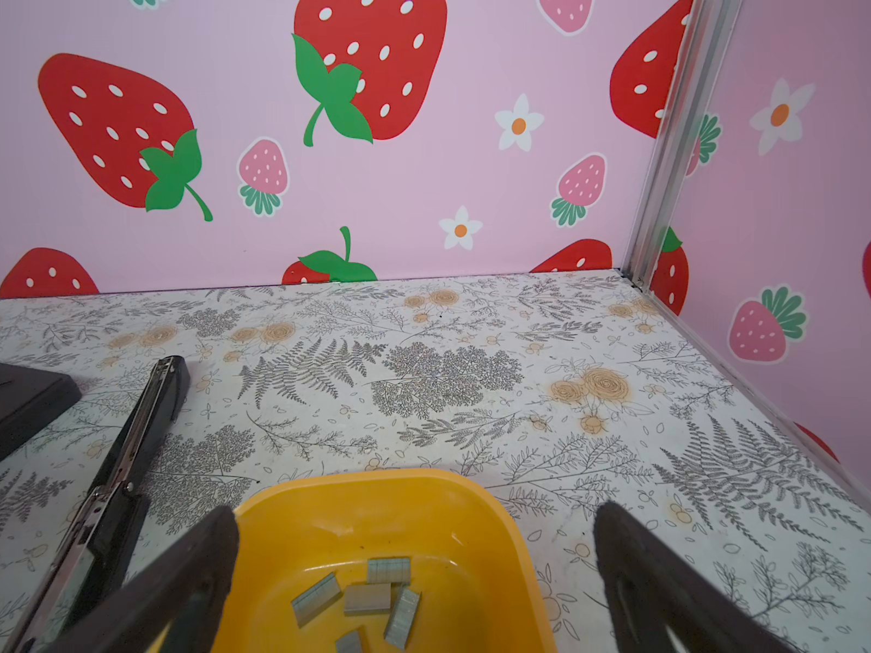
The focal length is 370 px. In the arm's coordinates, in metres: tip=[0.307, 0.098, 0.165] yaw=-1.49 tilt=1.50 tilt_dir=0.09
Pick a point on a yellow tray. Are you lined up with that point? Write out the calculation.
Yellow tray: at (316, 527)
Spot straight below the gripper: below the picture
Gap right in the picture: about -0.065 m
Gap up in the picture: about 0.075 m
Picture right, in the arm's axes = (cos(yaw), sin(yaw)) = (cos(-1.49), sin(-1.49)) = (0.081, -0.997)
Picture up, in the arm's axes = (-sin(yaw), cos(yaw)) = (0.997, 0.081)
Move = gap right * picture right + gap up * picture up = -0.065 * (0.081, -0.997) + 0.075 * (0.997, 0.081) = (0.070, 0.071) m
Target = tip + move = (0.307, 0.098) + (0.070, 0.071) = (0.377, 0.169) m
Length of the move = sqrt(0.070^2 + 0.071^2) = 0.100 m
Lined up (within 0.02 m)? 0.100 >= 0.02, so no
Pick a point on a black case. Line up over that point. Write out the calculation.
Black case: at (11, 398)
Spot straight below the gripper: below the picture
Gap right in the picture: about -0.371 m
Gap up in the picture: about 0.197 m
Picture right, in the arm's axes = (cos(yaw), sin(yaw)) = (cos(-1.49), sin(-1.49)) = (0.081, -0.997)
Picture up, in the arm's axes = (-sin(yaw), cos(yaw)) = (0.997, 0.081)
Move = gap right * picture right + gap up * picture up = -0.371 * (0.081, -0.997) + 0.197 * (0.997, 0.081) = (0.166, 0.386) m
Target = tip + move = (0.307, 0.098) + (0.166, 0.386) = (0.473, 0.484) m
Length of the move = sqrt(0.166^2 + 0.386^2) = 0.420 m
Already lined up (within 0.02 m)? 0.420 >= 0.02, so no
